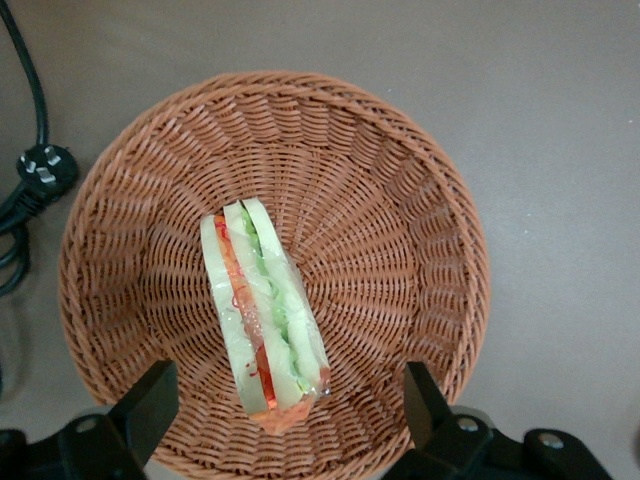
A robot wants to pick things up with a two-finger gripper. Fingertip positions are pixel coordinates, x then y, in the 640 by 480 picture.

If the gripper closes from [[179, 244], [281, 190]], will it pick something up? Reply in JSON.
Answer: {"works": false, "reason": "off_balance"}

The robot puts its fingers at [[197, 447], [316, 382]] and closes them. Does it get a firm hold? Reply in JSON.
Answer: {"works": false, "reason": "finger_hits_object"}

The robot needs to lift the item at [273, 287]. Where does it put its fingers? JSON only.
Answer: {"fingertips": [[216, 392], [345, 324]]}

